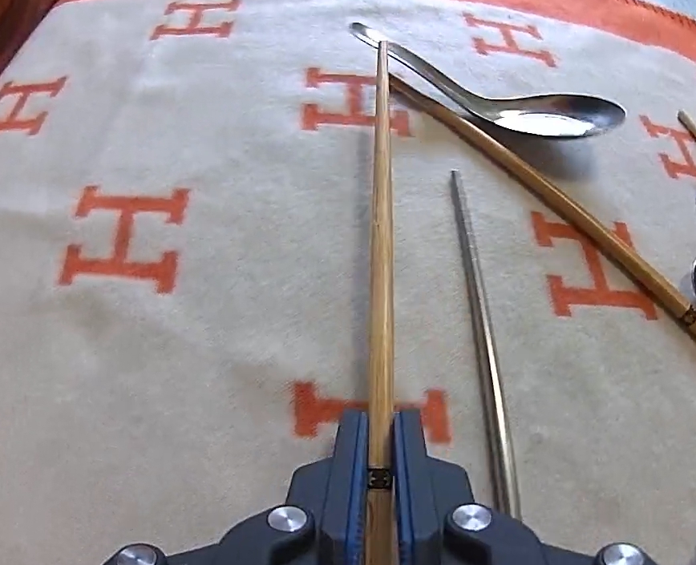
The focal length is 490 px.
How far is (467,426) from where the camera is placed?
13.9 centimetres

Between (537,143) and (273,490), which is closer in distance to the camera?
(273,490)

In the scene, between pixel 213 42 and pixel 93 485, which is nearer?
pixel 93 485

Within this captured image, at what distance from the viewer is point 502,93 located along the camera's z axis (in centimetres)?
21.5

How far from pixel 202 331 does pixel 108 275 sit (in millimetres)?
42

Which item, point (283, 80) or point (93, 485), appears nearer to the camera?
point (93, 485)

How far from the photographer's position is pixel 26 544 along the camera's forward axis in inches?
4.36

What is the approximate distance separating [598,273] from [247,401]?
0.433 feet

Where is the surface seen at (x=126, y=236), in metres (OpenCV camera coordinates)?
(-0.080, -0.017, 0.165)

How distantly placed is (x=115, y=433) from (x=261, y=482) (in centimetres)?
4.7

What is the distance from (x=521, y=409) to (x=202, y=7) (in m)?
0.26

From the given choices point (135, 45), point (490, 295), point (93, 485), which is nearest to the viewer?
point (93, 485)

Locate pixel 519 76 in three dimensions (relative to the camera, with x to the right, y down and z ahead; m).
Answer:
(0.085, -0.105, 0.223)

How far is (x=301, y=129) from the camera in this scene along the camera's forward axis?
0.637 feet

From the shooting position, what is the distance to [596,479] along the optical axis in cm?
13.0

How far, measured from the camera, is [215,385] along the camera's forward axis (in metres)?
0.14

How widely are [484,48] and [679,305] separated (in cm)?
16.3

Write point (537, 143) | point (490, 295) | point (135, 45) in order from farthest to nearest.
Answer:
point (135, 45)
point (537, 143)
point (490, 295)

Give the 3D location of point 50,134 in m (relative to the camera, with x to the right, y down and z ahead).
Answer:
(-0.138, -0.068, 0.190)

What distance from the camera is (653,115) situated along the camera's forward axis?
0.22 metres

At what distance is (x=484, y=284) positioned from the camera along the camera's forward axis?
0.16 metres

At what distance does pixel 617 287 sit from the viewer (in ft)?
0.54

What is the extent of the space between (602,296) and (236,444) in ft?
0.44
